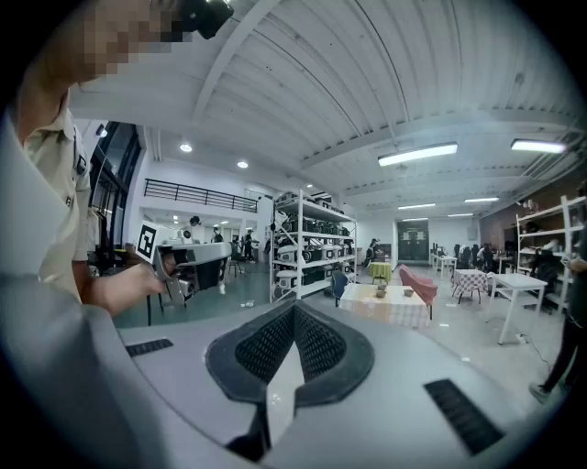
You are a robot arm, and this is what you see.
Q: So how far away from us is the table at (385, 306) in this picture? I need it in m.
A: Approximately 1.04 meters
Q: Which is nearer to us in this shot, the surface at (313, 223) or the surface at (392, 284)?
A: The surface at (313, 223)
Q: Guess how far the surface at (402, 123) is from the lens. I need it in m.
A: Approximately 1.28 meters
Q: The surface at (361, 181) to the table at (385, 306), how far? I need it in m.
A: Approximately 3.18 meters
